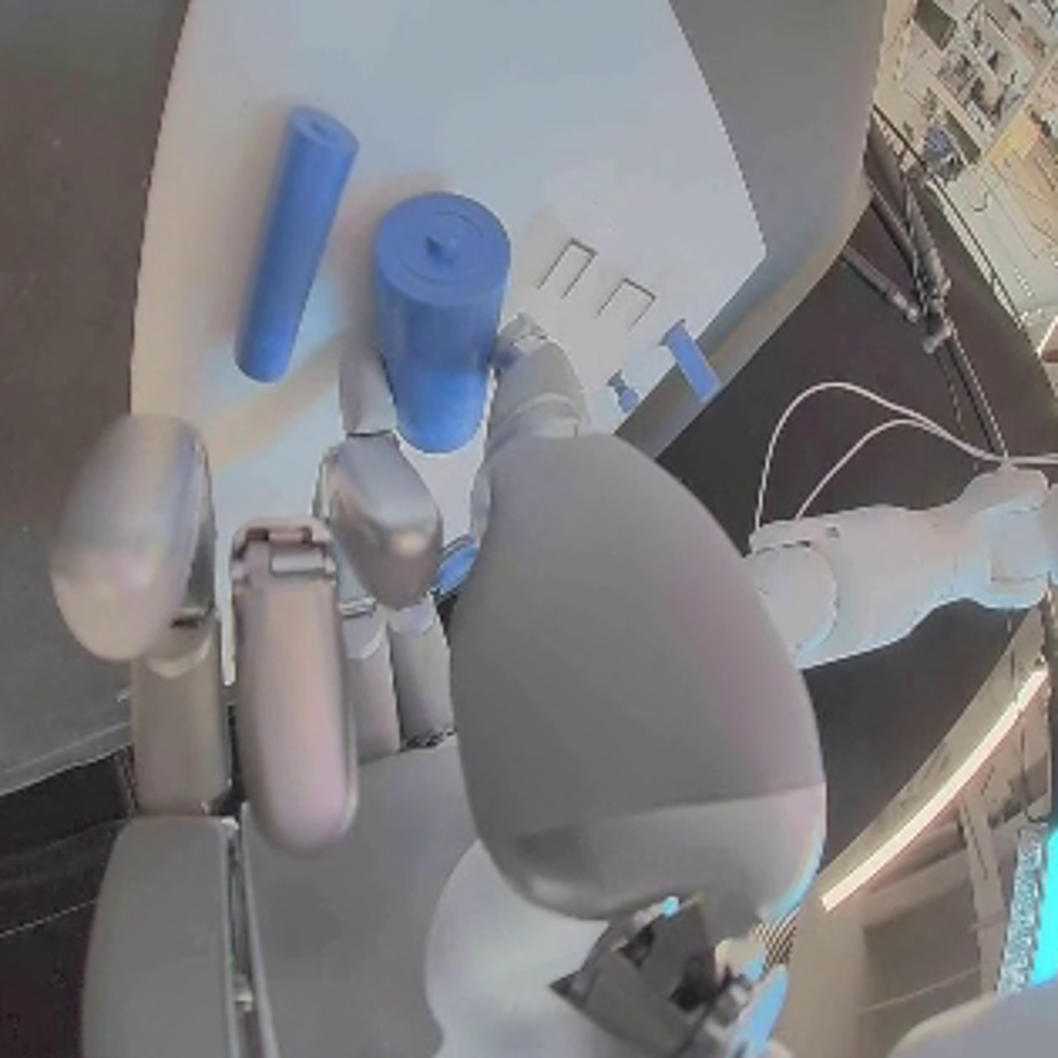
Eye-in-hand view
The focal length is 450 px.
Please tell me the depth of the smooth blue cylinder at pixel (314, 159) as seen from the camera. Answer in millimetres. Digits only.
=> 70
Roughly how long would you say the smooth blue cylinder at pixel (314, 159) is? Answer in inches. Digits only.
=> 1.9
